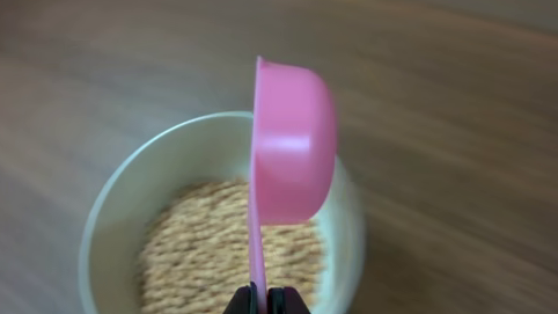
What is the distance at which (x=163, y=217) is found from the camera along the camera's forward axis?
274 millimetres

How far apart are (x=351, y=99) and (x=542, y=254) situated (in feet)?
0.66

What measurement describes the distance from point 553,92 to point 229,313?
38.0cm

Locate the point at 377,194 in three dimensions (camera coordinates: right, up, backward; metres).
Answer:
(0.084, -0.032, -0.321)

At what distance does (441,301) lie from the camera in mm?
273

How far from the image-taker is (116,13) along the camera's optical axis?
50.7cm

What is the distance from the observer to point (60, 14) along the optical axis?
52.8 cm

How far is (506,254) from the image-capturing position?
0.925 feet

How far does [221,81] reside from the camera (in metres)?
0.41

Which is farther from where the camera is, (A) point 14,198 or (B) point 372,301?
(A) point 14,198

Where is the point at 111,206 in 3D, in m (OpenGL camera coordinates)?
(-0.112, -0.033, -0.247)

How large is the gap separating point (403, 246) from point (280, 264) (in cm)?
10.7

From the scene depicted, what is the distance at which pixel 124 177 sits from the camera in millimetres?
251

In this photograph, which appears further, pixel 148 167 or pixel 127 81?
pixel 127 81

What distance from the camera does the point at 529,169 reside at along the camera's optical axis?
12.24 inches

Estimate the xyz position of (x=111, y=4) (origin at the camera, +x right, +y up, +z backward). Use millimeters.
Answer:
(-233, 213, -519)

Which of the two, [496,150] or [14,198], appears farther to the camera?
[14,198]

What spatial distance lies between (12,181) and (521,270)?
1.588 feet

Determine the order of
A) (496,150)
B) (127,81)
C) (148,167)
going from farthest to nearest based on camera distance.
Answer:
(127,81) → (496,150) → (148,167)

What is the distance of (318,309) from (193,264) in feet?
0.29

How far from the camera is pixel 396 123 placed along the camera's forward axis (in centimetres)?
35.2

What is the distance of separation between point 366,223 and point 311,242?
2.72 inches

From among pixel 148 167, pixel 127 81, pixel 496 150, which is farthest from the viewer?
pixel 127 81
